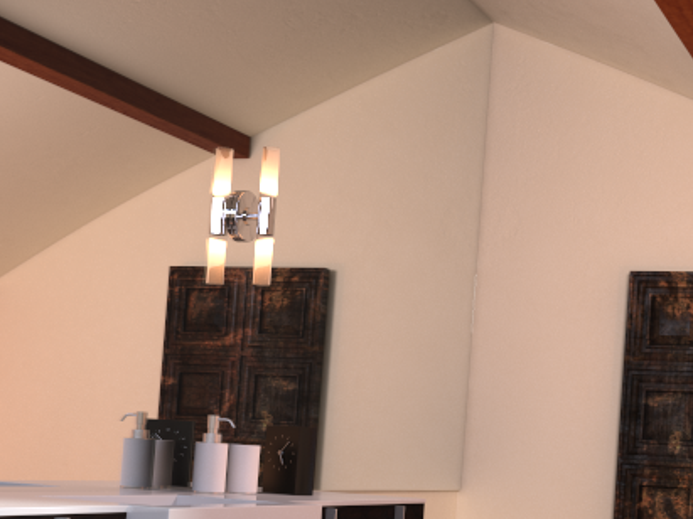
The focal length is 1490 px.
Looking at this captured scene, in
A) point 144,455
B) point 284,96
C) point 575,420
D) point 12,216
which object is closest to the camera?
point 12,216

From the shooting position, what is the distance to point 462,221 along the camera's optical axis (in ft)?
16.8

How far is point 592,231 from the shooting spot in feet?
16.8

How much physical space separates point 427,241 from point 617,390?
2.78 ft

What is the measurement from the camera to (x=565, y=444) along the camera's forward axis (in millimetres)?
5047

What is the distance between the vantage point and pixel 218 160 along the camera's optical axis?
3.53m

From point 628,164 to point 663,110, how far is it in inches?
8.5

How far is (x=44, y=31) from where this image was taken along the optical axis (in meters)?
2.90

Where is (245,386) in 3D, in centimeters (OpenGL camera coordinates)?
(-25, -31, -365)

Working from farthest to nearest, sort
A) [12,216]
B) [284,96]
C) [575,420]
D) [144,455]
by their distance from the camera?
[575,420], [284,96], [144,455], [12,216]

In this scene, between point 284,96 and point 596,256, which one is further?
point 596,256

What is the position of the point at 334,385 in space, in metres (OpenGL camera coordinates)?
(-0.03, -0.35, -4.15)

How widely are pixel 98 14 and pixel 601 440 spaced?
2.60m

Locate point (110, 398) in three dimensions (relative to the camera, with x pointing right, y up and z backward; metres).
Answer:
(-0.49, -0.29, -3.09)

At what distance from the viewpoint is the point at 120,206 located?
3.14 metres

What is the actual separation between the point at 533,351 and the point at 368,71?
51.1 inches

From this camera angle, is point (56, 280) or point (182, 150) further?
point (182, 150)

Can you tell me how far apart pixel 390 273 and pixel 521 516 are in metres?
1.11

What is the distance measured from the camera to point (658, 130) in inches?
201

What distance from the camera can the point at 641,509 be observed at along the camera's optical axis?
15.9 ft

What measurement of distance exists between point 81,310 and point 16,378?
9.9 inches

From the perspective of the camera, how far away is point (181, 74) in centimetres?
337

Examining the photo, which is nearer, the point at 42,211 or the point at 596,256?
the point at 42,211
